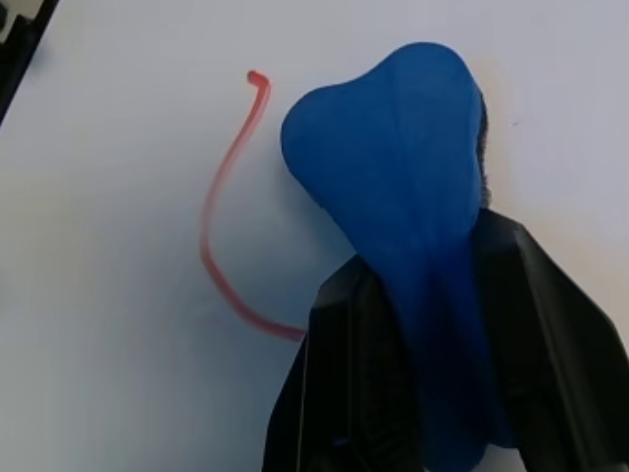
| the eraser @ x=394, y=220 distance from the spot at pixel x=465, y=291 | 1.8 cm |
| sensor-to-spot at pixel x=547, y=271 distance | 10.4 cm |
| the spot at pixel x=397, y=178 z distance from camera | 12.9 cm |
